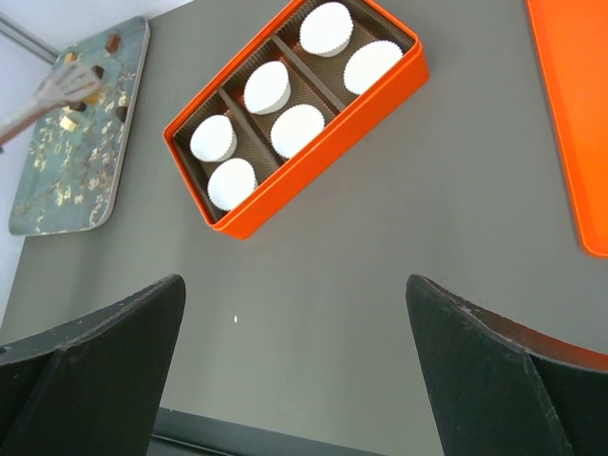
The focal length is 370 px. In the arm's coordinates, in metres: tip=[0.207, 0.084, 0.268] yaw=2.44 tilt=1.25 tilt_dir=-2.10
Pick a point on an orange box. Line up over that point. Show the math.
Orange box: pixel (351, 114)
Spot straight below the gripper: (415, 329)
Error right in the image ≈ -0.037 m
Error up in the image ≈ 0.228 m
Image right, in the arm's axes = (cos(yaw), sin(yaw)) = (cos(2.44), sin(2.44)) = (-0.764, 0.645)
Image up, in the arm's axes = (-sin(yaw), cos(yaw)) = (-0.645, -0.764)
Move = error right × image right + error up × image up = -0.037 × (-0.764, 0.645) + 0.228 × (-0.645, -0.764) = (-0.119, -0.198) m
Goal = tip + move = (0.207, 0.084) + (-0.119, -0.198) = (0.088, -0.114) m
Length of the move = √((-0.119)² + (-0.198)²) = 0.231 m
Already lined up (within 0.02 m)? 0.231 ≥ 0.02, so no
